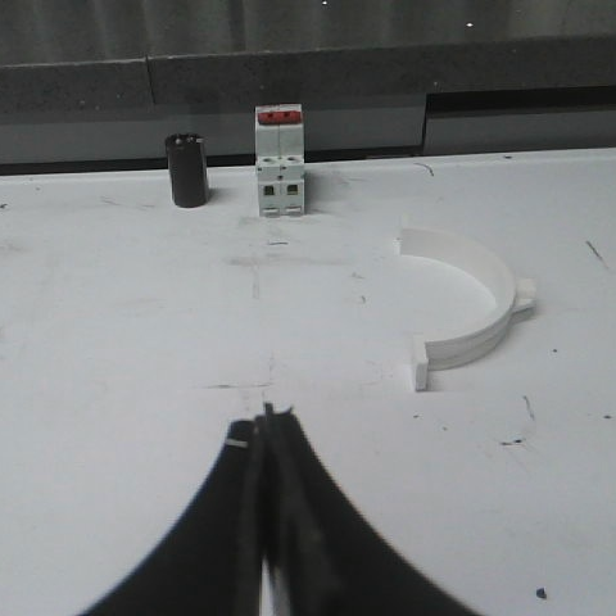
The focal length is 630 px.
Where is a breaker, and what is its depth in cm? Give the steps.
Pixel: (280, 131)
Opposite edges: (257, 160), (303, 160)
Span in the image = 303 − 257 = 46 px
Physical span ≈ 3.4 cm
Depth = focal length × physical span / span in the image = 630 × 3.4 / 46 = 46.6 cm
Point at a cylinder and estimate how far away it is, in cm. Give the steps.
Pixel: (184, 148)
Opposite edges: (183, 134), (191, 207)
Span in the image = √((191 − 183)² + (207 − 134)²) = 73 px
Physical span ≈ 5.6 cm
Depth = focal length × physical span / span in the image = 630 × 5.6 / 73 = 48.3 cm
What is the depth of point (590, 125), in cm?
53.7
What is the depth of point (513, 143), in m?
0.548
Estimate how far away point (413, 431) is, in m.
0.305
